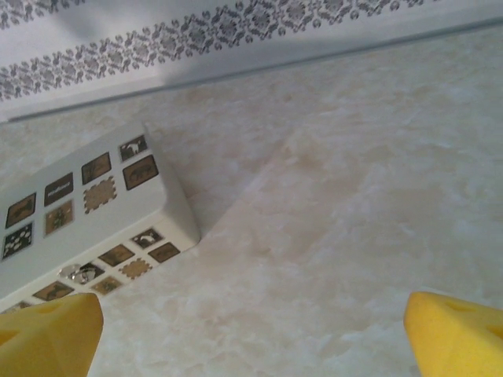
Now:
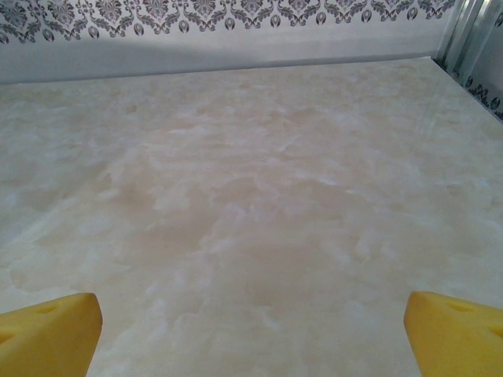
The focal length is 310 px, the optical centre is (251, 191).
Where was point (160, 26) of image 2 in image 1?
[298, 26]
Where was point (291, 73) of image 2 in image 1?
[410, 52]
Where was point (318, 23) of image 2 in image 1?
[435, 1]
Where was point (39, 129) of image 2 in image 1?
[230, 118]
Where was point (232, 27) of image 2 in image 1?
[356, 17]
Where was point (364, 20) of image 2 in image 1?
out of view
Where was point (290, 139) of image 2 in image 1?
[413, 113]
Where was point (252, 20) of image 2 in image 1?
[374, 9]
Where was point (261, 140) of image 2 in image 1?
[390, 116]
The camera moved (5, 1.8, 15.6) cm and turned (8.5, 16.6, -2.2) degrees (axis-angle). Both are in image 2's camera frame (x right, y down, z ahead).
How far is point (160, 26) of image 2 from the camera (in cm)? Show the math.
In image 1: (298, 26)
Lens distortion: small
With the camera's turn undone = (298, 26) rotated by (-8.5, -16.6, 2.2) degrees = (212, 82)
Parallax in y = 82 − 26 = 56 px
Pixels from centre = 82 − 191 = -109 px
Depth = (focal length × move down − pixels from centre × move ahead) ÷ parallax = (310 × 1.8 − (-109) × 15.6) ÷ 56 = (558 − (-1700.4)) ÷ 56 = 2258.4 ÷ 56 = 40.3 cm
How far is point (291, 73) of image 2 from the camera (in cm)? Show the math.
In image 1: (410, 52)
Lens distortion: small
With the camera's turn undone = (410, 52) rotated by (-8.5, -16.6, 2.2) degrees = (307, 118)
Parallax in y = 118 − 73 = 45 px
Pixels from centre = 118 − 191 = -73 px
Depth = (focal length × move down − pixels from centre × move ahead) ÷ parallax = (310 × 1.8 − (-73) × 15.6) ÷ 45 = (558 − (-1138.8)) ÷ 45 = 1696.8 ÷ 45 = 37.7 cm
